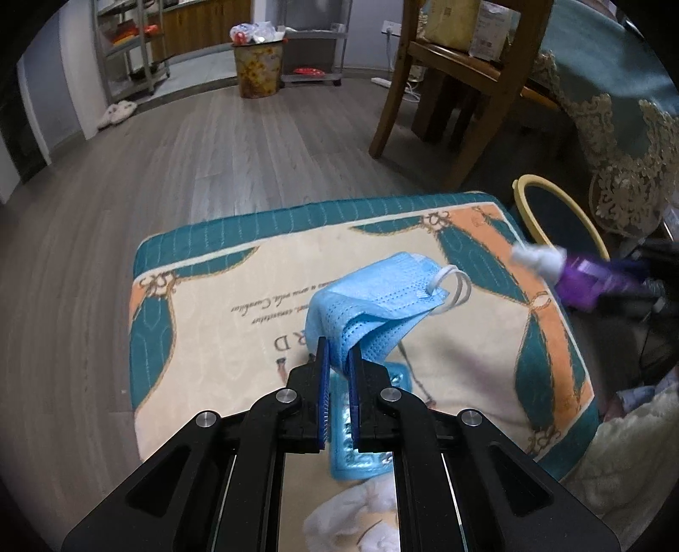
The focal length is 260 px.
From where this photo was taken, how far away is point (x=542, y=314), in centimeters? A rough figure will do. around 25 cm
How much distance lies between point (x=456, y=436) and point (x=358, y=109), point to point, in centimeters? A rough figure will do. around 119 cm
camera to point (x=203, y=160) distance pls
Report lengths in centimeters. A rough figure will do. around 68 cm
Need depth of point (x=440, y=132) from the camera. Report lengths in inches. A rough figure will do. around 33 in
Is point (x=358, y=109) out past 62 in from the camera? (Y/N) N
